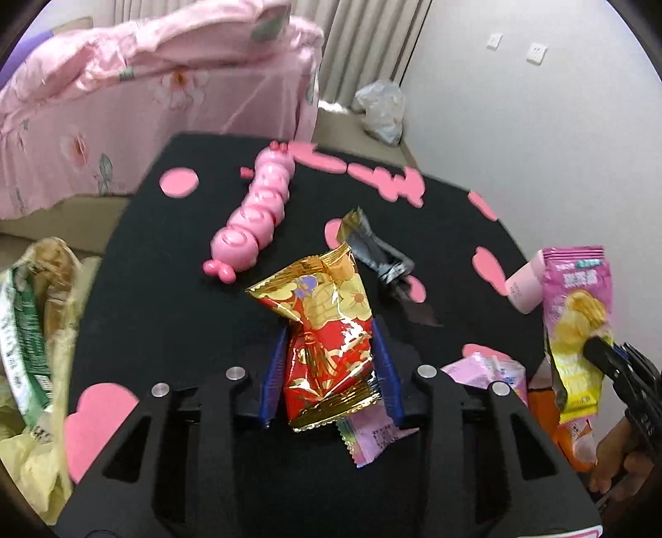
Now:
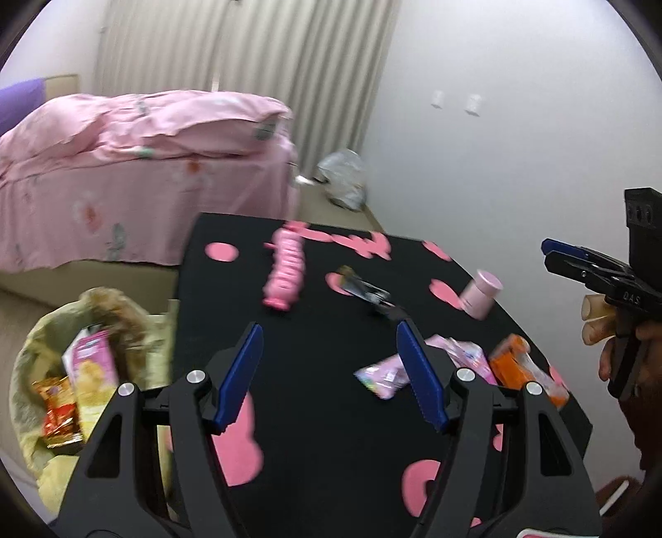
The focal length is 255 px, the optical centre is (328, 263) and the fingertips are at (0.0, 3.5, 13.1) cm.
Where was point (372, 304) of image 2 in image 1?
[385, 282]
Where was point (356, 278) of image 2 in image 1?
[368, 233]
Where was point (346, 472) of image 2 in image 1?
out of view
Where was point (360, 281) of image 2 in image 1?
[373, 239]
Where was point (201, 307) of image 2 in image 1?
[123, 270]
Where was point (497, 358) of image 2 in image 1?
[538, 390]
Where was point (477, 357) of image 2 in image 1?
[515, 383]
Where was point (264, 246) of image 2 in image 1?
[240, 172]
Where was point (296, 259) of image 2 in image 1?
[272, 195]
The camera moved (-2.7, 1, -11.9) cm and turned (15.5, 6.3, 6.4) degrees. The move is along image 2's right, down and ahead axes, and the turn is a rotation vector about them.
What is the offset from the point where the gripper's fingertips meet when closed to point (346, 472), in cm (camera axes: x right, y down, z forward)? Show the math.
Same point in image 1: out of view, so can't triangulate
Estimated depth ≈ 13.6 cm
Right of the camera ≈ 1.3 cm
Down from the camera ≈ 14.9 cm
From the fingertips = (right, down, depth) − fingertips = (1.3, 14.9, 13.6) − (0.0, 3.5, 13.1) = (1.3, 11.4, 0.5) cm
Between the fingers? no
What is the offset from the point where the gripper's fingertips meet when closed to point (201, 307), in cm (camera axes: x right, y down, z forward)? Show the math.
Same point in image 1: (123, 270)
Lens distortion: too large to triangulate
Estimated depth ≈ 22.8 cm
Right of the camera ≈ -12.6 cm
Down from the camera ≈ 4.4 cm
From the fingertips = (right, down, depth) − fingertips = (-12.6, 4.4, 22.8) − (0.0, 3.5, 13.1) = (-12.6, 0.9, 9.7) cm
Between the fingers? no
